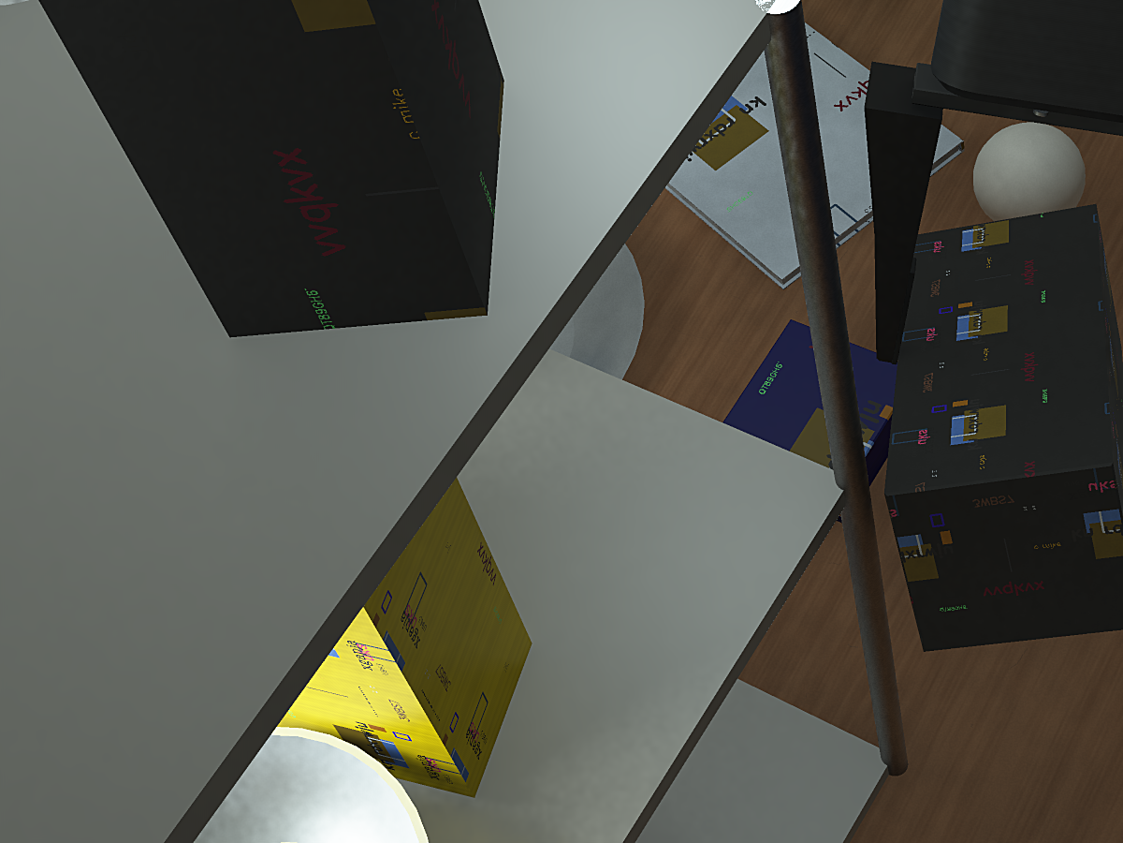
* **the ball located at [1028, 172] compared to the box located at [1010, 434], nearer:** box
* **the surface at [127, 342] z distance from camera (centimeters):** 51.5
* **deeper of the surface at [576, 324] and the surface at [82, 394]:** surface at [576, 324]
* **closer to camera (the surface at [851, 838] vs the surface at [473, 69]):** surface at [473, 69]
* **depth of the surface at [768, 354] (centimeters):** 103.7
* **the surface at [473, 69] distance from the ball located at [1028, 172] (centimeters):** 59.8
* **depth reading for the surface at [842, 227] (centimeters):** 109.7
